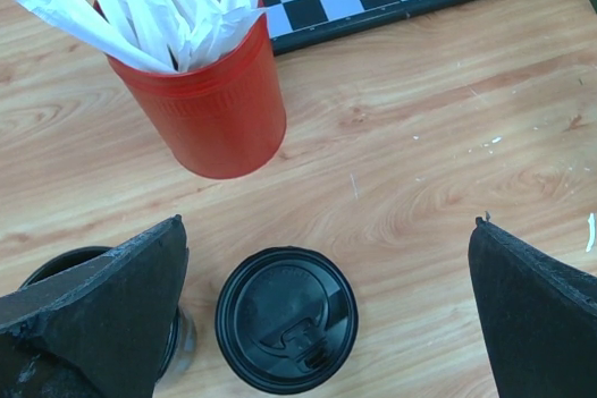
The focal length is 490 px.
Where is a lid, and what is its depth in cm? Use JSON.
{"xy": [288, 320], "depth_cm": 32.1}
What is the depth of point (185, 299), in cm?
37.8
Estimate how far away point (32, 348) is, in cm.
7.1
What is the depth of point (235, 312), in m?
0.321
